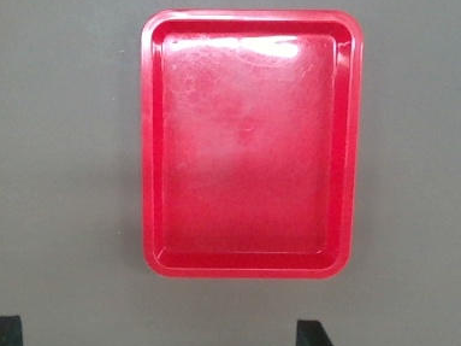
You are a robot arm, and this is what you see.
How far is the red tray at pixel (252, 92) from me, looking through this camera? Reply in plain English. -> In this image, the depth of the red tray at pixel (252, 92) is roughly 58.7 centimeters.
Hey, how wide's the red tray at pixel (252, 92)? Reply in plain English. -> Side to side, the width of the red tray at pixel (252, 92) is about 26.0 centimeters.
